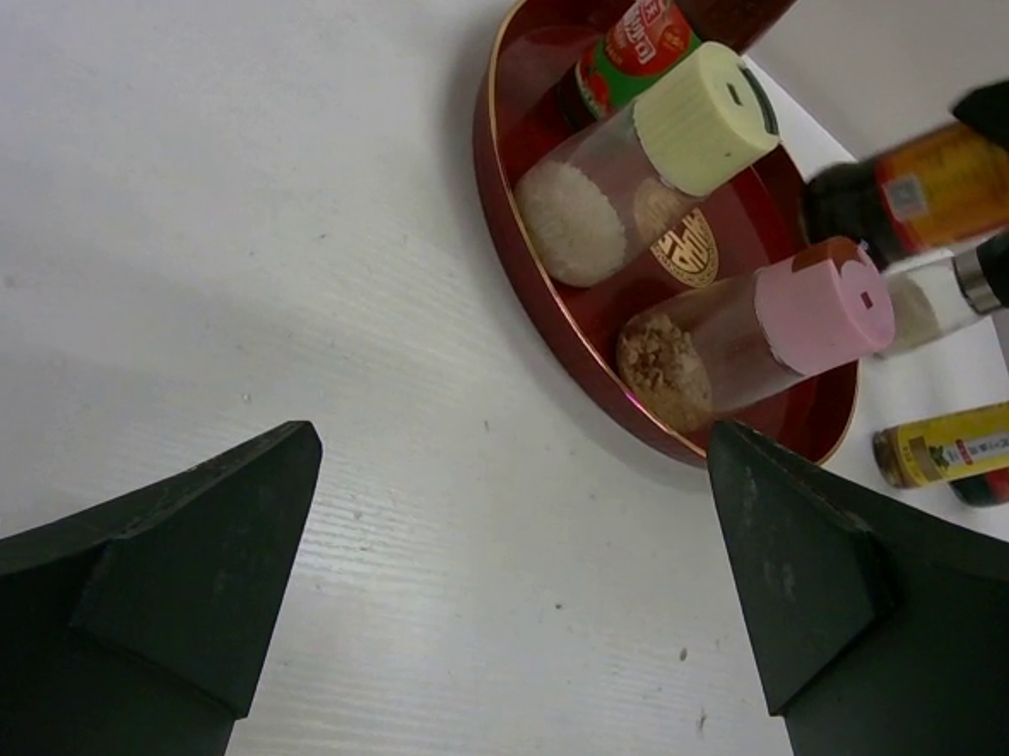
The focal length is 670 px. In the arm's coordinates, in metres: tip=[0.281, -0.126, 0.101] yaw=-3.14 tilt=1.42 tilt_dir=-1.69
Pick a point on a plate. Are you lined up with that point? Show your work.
Plate: pixel (743, 228)
Where the gripper would land, going straight down: (336, 519)
Offset right in the picture ≈ 0.248 m
Offset up in the picture ≈ 0.239 m
Picture right, in the arm's axes = (cos(yaw), sin(yaw)) = (cos(-3.14), sin(-3.14)) = (-1.000, -0.002)
Picture up, in the arm's axes = (-sin(yaw), cos(yaw)) = (0.002, -1.000)
Move = offset right * picture right + offset up * picture up = 0.248 * (-1.000, -0.002) + 0.239 * (0.002, -1.000) = (-0.248, -0.239) m
Goal = tip + move = (0.281, -0.126) + (-0.248, -0.239) = (0.033, -0.365) m
Distance to move = sqrt((-0.248)^2 + (-0.239)^2) = 0.344 m
Lined up (within 0.02 m)? 0.344 >= 0.02, so no
